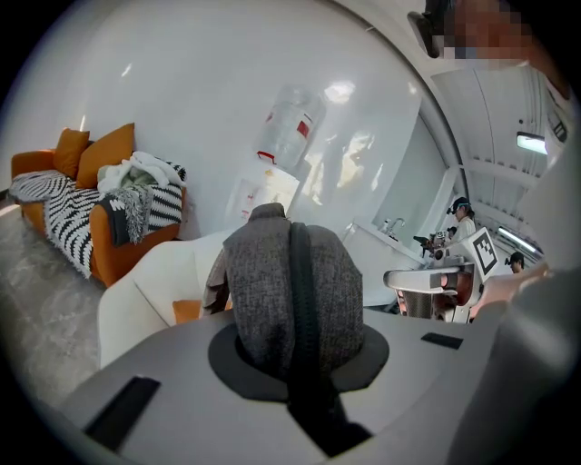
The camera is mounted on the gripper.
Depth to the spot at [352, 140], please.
~91.6 cm

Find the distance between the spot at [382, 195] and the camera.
~120.5 cm

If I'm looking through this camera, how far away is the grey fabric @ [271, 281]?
~5.6 cm

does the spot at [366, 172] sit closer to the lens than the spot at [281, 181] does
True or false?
false

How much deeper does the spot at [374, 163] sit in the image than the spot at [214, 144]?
~31.1 cm

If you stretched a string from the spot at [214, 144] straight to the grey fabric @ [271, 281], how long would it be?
~100.8 cm

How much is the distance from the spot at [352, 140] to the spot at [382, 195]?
~63.3 cm

